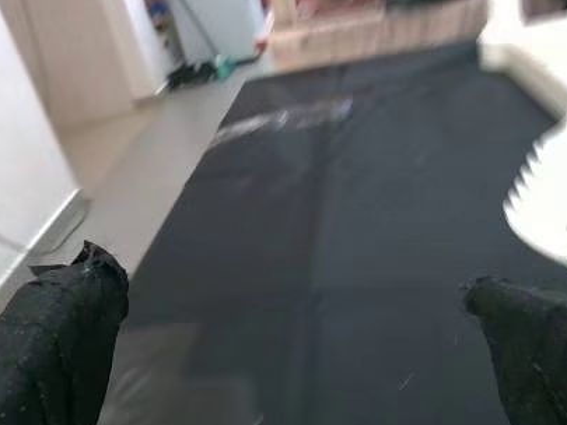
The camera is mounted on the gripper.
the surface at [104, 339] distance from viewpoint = 8.8 centimeters
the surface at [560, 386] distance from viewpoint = 7.8 centimeters
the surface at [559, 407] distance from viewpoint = 7.8 centimeters
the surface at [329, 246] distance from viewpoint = 41.4 centimeters
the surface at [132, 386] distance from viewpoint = 33.5 centimeters
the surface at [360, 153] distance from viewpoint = 53.7 centimeters
